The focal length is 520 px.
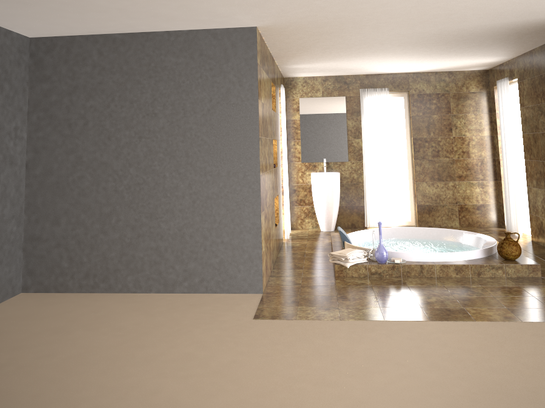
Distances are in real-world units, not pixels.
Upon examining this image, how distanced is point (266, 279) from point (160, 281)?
3.31 feet

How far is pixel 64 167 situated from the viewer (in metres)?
5.16

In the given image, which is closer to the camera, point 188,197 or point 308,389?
point 308,389

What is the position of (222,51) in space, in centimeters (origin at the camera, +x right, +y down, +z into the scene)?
(-48, -145, 490)

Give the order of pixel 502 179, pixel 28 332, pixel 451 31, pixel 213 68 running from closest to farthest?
1. pixel 28 332
2. pixel 213 68
3. pixel 451 31
4. pixel 502 179

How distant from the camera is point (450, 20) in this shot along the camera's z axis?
481 cm

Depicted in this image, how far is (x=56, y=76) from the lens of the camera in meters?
5.07

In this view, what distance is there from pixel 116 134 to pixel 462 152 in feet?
18.8

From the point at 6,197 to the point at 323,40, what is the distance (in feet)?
11.7

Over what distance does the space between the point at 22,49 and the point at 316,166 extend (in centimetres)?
504

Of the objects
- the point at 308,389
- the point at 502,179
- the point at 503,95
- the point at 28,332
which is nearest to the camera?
the point at 308,389

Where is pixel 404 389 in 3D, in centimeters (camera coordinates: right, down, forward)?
(71, 98, 317)

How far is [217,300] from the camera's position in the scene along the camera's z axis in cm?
493

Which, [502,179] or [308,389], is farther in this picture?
[502,179]

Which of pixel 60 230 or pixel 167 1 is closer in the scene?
pixel 167 1

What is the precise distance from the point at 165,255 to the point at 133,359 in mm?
1573

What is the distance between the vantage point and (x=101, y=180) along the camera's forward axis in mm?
5137

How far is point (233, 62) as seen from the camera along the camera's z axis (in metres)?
4.90

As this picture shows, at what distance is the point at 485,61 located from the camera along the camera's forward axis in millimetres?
7443

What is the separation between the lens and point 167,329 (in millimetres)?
4220

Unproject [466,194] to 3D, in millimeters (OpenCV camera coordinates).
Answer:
(3083, -162, 8578)

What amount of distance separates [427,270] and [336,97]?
3876 millimetres

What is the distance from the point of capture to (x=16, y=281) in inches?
205
